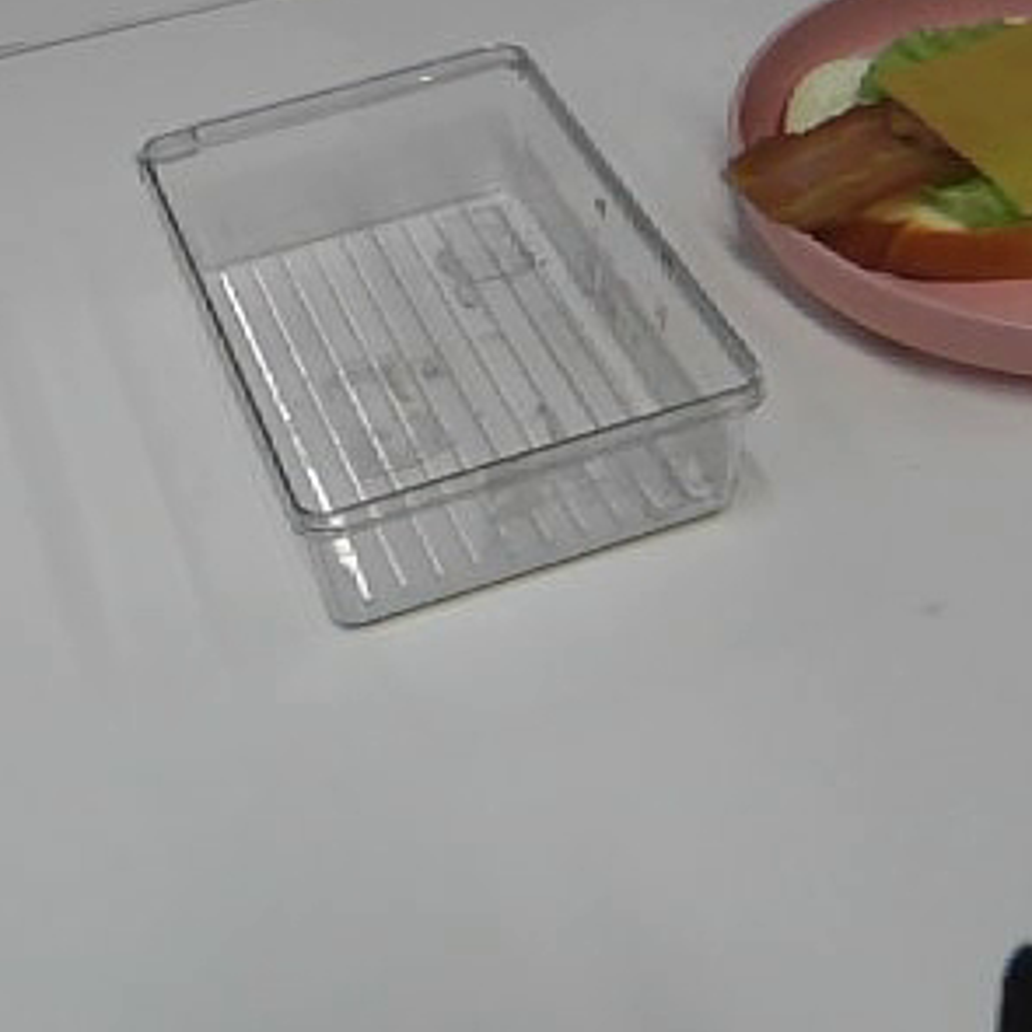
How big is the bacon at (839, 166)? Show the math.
Actual size ≈ 5.9 cm
Endpoints: (750, 201), (929, 131)
Size in pixels = √((929 − 750)² + (201 − 131)²) = 192 px
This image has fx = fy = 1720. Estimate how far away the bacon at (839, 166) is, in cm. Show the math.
Depth = focal length × actual size / size in pixels = 1720 × 5.9 / 192 = 52.9 cm
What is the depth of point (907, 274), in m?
0.55
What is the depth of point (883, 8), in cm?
62.1
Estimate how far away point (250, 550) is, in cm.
49.9
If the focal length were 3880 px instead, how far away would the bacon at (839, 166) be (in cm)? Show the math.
Depth = focal length × actual size / size in pixels = 3880 × 5.9 / 192 = 119.2 cm
